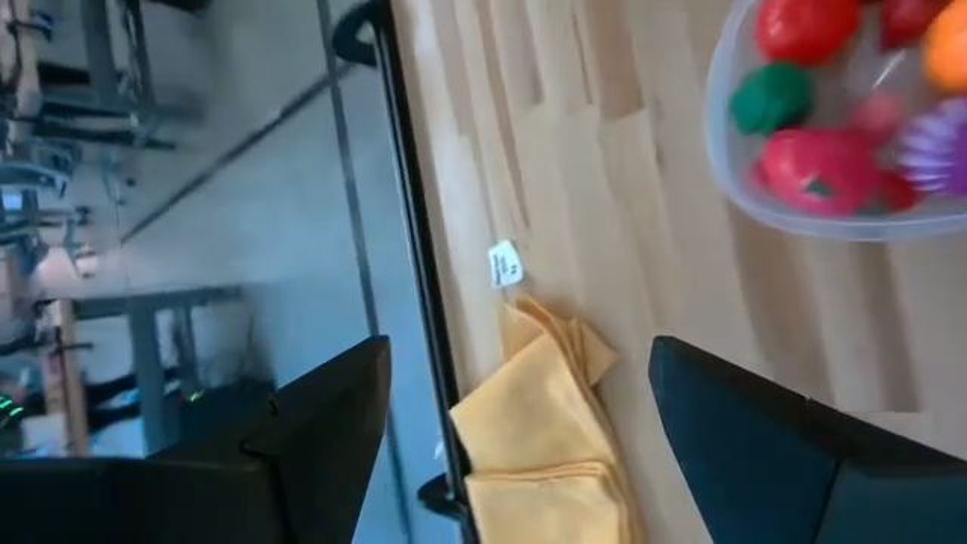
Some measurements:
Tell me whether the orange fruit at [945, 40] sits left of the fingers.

nope

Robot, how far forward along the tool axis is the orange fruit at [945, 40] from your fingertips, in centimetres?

Approx. 17.5 cm.

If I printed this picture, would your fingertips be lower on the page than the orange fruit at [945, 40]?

Yep.

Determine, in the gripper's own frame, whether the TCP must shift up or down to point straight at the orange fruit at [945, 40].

It's up.

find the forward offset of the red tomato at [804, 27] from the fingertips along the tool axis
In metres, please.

The red tomato at [804, 27] is 0.214 m ahead.

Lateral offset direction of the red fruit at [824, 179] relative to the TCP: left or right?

Right, I think.

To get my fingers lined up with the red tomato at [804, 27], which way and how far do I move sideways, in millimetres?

That's 171 mm right.

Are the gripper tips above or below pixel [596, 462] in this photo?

In the photo, the gripper tips are above pixel [596, 462].

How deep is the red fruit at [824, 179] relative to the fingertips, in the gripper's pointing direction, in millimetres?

Still 185 mm.

